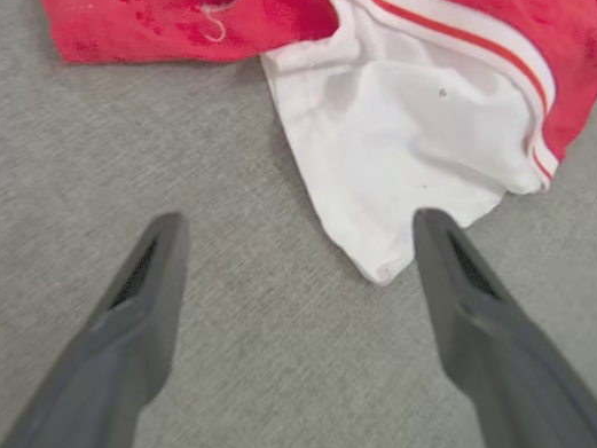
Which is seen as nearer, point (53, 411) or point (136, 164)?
point (53, 411)

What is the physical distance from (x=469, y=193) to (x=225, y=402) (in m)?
0.127

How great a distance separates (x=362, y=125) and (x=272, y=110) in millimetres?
36

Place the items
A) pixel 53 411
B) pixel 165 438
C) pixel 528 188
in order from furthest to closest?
pixel 528 188 → pixel 165 438 → pixel 53 411

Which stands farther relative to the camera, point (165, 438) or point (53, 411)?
point (165, 438)

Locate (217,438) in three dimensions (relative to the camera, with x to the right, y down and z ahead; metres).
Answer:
(-0.024, 0.064, 0.182)

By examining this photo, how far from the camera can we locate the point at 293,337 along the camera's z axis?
20.0 cm

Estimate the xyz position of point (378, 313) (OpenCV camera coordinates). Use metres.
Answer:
(0.029, 0.032, 0.215)

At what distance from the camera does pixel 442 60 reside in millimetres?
217

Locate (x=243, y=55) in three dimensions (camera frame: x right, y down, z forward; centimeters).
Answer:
(-2.2, -6.6, 21.6)

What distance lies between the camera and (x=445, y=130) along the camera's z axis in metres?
0.225

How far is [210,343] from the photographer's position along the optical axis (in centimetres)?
18.8

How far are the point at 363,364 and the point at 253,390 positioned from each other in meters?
0.041

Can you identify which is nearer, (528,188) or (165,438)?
(165,438)

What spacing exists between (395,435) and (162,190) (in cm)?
11.7

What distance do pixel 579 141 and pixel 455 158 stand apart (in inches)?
4.08

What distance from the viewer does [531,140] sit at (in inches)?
8.96

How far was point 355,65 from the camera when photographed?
22.1 centimetres

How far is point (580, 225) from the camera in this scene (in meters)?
0.274

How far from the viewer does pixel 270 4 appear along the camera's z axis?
219mm

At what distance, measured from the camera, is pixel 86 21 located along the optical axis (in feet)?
0.633

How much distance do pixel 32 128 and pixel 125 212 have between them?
4.2 centimetres

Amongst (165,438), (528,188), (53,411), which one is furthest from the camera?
(528,188)
